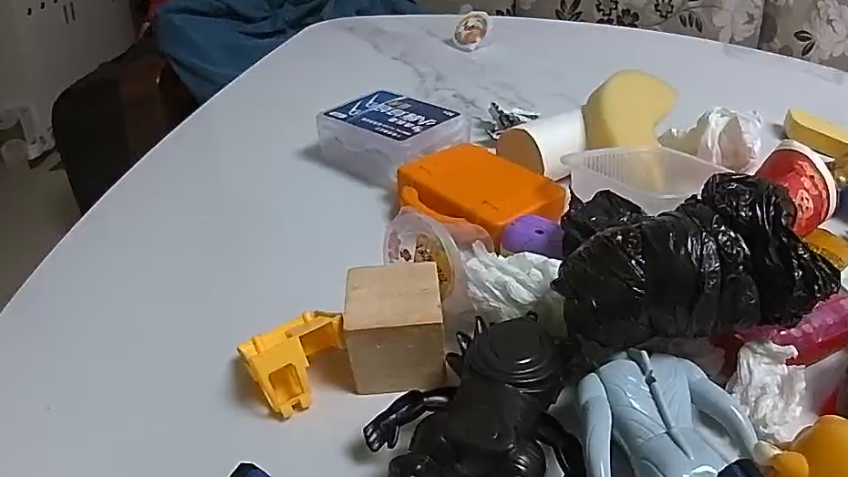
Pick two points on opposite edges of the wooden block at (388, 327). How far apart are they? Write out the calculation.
True size ≈ 3.6 cm
Edge pixels: (344, 331), (441, 324)
Size in the image = √((441 - 344)² + (331 - 324)²) = 97 px
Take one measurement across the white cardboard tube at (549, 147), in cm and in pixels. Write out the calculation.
True size ≈ 5.0 cm
Edge pixels: (505, 158), (585, 139)
Size in the image = √((585 - 505)² + (158 - 139)²) = 82 px
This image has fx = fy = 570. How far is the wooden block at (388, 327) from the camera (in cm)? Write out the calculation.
Depth = focal length × true size / size in the image = 570 × 3.6 / 97 = 21.2 cm
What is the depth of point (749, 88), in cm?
55.6
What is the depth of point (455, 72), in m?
0.52
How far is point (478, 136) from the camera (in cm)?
40.6
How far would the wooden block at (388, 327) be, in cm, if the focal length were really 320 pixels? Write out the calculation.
Depth = focal length × true size / size in the image = 320 × 3.6 / 97 = 11.9 cm
